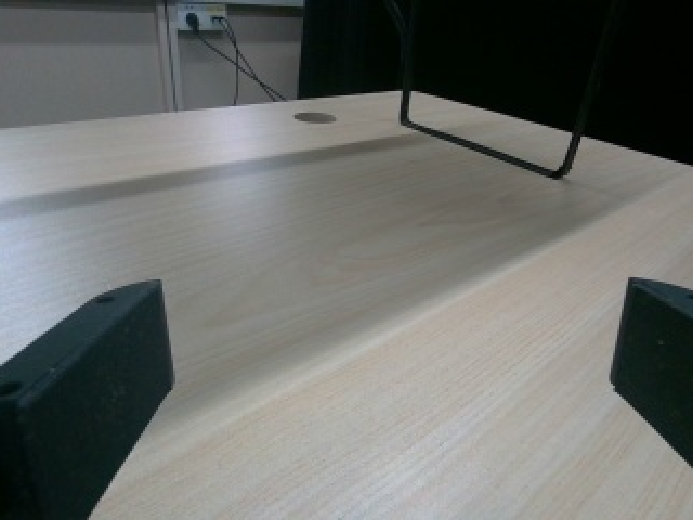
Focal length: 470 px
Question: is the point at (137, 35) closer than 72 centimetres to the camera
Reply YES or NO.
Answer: NO

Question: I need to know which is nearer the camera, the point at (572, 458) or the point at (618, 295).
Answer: The point at (572, 458)

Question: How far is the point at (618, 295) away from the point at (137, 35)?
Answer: 158.3 centimetres

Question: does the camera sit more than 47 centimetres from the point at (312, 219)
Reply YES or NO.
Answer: NO

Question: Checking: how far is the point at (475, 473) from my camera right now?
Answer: 13.9 centimetres

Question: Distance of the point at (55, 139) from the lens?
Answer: 37.8 centimetres

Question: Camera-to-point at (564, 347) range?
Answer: 19.3 centimetres

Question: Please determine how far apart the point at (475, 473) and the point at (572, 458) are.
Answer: 3.4 centimetres

